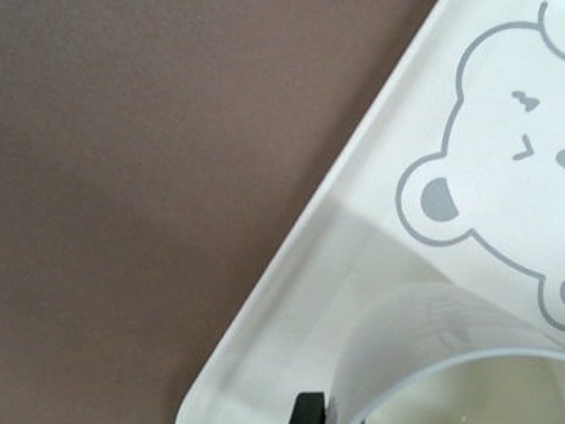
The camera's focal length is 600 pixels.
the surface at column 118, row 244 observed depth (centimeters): 21.1
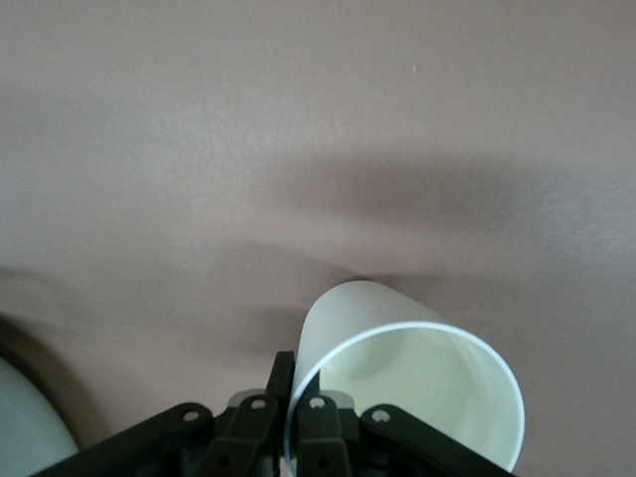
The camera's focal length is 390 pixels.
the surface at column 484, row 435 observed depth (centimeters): 13.9
